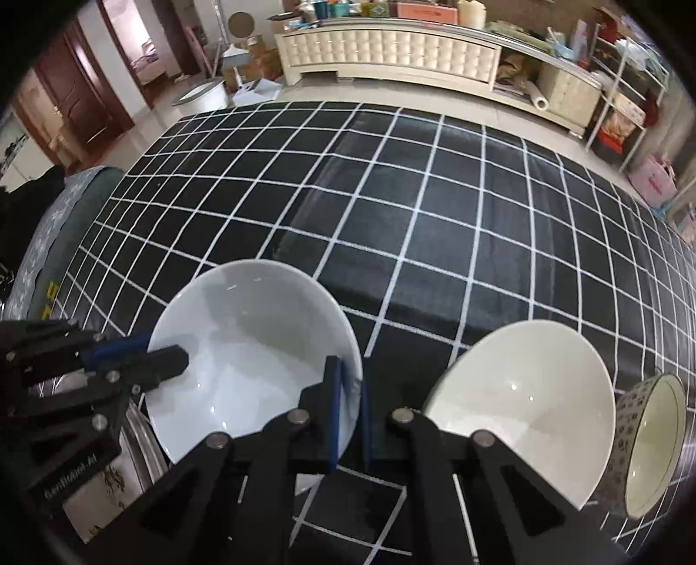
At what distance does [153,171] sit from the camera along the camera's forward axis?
0.264 meters

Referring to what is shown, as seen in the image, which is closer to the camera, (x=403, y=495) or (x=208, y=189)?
(x=403, y=495)

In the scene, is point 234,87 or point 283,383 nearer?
point 283,383

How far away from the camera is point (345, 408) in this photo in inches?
4.02

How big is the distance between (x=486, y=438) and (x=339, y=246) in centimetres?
14.7

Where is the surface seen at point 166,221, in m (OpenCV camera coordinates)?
(-0.182, -0.074, 0.215)

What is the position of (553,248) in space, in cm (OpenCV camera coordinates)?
(16.2, -3.7, 16.2)

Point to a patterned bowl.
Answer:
(648, 439)

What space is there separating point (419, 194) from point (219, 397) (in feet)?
0.646

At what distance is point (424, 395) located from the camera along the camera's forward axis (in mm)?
137

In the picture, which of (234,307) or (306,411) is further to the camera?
(234,307)

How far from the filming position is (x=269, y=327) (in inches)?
5.41

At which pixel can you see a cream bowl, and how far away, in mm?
[522, 400], 112 mm

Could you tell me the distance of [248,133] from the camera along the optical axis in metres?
0.257

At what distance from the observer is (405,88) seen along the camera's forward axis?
0.995 meters

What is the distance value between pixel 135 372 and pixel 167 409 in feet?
0.107

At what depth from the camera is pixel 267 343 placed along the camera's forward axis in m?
0.140

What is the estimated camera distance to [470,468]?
0.058 m

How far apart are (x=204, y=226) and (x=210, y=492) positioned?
0.701 ft
